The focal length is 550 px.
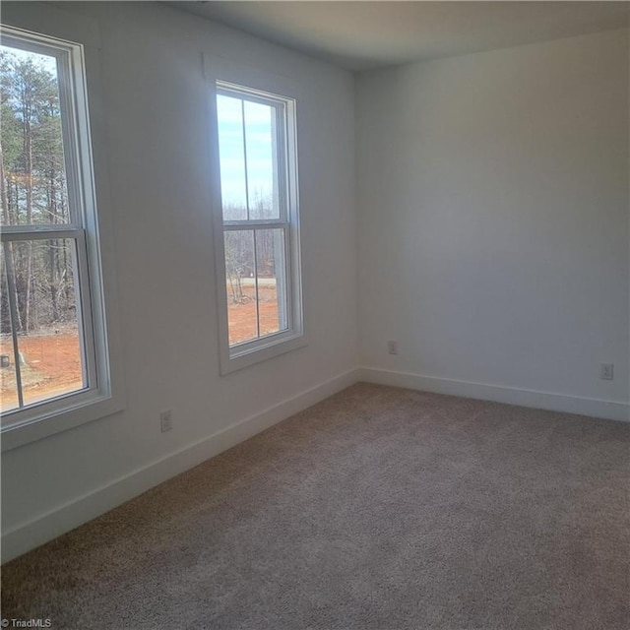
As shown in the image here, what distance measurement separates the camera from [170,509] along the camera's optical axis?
272cm

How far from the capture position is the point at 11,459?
2.31m

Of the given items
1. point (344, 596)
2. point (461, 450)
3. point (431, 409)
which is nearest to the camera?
point (344, 596)

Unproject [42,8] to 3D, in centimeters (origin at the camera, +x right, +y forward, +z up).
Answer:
(-112, 227, 126)

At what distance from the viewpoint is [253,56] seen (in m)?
3.40

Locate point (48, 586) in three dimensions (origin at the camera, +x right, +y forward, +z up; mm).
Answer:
(-1039, 2154, -1059)

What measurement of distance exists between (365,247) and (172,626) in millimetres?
3284

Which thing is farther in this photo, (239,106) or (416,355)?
(416,355)

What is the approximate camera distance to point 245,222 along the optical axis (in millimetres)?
3541

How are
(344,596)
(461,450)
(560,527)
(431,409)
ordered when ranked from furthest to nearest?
(431,409) → (461,450) → (560,527) → (344,596)

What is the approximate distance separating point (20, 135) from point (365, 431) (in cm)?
257

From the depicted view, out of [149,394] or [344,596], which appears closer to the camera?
[344,596]

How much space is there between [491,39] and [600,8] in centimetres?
68

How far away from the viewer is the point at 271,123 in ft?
12.3

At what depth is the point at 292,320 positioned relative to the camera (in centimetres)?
403

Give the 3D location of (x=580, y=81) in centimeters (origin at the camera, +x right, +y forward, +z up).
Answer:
(172, 358, 152)

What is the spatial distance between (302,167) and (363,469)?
2.11 metres

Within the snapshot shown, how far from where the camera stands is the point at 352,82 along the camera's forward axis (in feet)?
14.4

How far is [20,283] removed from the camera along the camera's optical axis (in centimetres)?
236

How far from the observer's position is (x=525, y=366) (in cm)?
404

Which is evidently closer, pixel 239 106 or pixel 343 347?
pixel 239 106

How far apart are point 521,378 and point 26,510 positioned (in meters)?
3.26

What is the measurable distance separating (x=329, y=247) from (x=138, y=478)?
2244 millimetres
